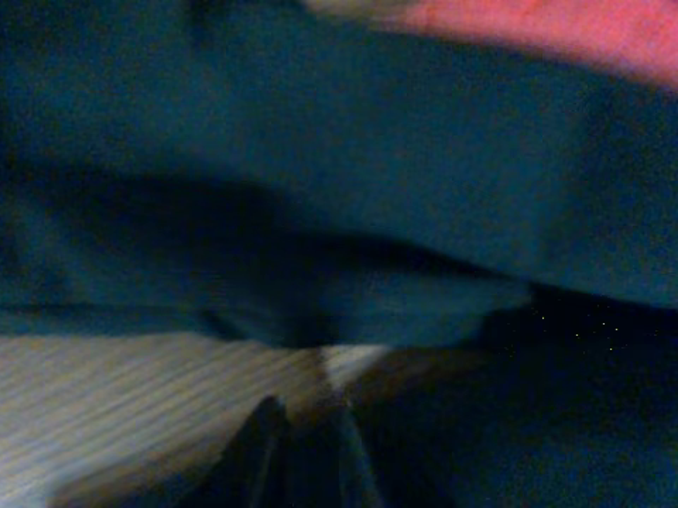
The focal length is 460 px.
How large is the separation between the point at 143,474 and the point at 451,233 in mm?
93

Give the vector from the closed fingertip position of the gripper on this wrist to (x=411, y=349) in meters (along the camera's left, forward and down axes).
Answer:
(-0.023, 0.016, -0.012)

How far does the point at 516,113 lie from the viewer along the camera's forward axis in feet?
0.376

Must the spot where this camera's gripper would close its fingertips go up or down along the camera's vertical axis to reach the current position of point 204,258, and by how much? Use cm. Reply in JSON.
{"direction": "up", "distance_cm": 3.3}

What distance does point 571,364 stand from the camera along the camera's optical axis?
0.111 meters

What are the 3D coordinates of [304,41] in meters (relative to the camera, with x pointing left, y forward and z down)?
(0.008, 0.107, -0.050)

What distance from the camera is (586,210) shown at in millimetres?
116

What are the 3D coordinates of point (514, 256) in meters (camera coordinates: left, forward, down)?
(-0.042, 0.113, 0.000)

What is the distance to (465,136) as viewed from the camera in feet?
0.375

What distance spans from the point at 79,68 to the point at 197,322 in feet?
0.216

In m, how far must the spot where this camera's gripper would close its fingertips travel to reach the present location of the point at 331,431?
0.011

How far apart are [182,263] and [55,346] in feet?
0.117

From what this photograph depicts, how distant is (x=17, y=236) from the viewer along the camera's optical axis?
3.97 inches

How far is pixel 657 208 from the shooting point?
0.116 m

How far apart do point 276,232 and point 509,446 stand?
7.2cm

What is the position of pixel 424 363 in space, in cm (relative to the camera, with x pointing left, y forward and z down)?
(-2.0, 11.1, 2.6)

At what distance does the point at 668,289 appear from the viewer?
0.372ft

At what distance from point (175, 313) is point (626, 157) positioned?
11.6 cm

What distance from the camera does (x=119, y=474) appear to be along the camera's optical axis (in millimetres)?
104

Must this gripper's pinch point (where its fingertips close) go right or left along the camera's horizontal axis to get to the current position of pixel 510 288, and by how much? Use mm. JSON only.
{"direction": "right", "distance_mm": 47}

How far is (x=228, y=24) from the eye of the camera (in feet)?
0.348
